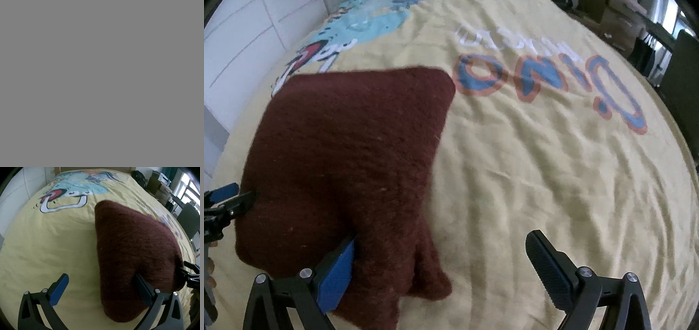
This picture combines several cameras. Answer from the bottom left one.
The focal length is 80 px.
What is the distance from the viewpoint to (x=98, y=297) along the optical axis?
13.6 centimetres

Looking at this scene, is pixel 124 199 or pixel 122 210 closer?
pixel 122 210

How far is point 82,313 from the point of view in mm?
116

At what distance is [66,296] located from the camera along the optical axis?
127mm

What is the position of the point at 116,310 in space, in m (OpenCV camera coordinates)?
(0.024, 0.088, 0.088)

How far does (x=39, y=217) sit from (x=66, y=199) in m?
0.151

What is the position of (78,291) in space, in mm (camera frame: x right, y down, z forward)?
(-44, 82, 136)

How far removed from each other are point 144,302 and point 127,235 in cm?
9.6

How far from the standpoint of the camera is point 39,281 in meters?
0.128

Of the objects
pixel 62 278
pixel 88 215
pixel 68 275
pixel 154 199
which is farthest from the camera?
pixel 154 199

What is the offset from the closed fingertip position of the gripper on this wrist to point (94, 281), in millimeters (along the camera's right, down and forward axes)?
(-11, 28, 19)

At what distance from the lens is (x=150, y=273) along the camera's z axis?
0.097m

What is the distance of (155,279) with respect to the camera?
92 millimetres

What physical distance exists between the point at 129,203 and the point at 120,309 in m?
0.409

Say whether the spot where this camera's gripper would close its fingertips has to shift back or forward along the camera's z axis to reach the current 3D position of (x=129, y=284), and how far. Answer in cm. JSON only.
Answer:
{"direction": "back", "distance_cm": 3.6}

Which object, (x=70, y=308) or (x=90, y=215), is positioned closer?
(x=70, y=308)

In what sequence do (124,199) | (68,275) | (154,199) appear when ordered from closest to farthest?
(68,275), (124,199), (154,199)

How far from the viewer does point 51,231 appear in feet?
0.625

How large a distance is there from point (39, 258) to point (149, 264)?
23.8cm

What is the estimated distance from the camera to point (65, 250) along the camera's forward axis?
171mm

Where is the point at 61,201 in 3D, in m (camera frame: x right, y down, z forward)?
(-0.181, -0.231, 0.272)

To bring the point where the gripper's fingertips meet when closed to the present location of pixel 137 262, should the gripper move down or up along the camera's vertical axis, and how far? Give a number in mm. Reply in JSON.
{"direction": "up", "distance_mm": 19}

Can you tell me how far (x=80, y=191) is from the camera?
1.094ft

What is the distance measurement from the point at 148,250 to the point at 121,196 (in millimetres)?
406

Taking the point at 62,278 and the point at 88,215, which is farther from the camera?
the point at 88,215

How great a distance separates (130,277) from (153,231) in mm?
96

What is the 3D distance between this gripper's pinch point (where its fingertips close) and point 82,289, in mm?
57
